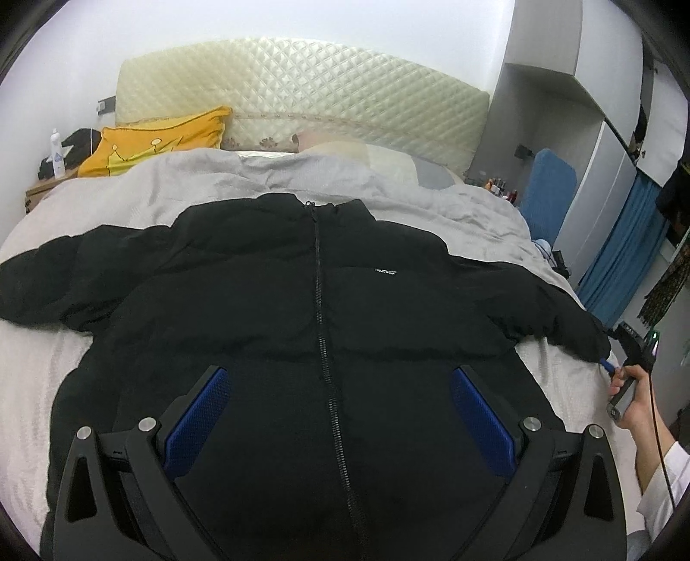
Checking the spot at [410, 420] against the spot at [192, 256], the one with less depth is the spot at [410, 420].
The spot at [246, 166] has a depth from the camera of 541 millimeters.
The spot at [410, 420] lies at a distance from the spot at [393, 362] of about 68 millimeters.
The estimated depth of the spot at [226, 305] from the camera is 266 millimeters.
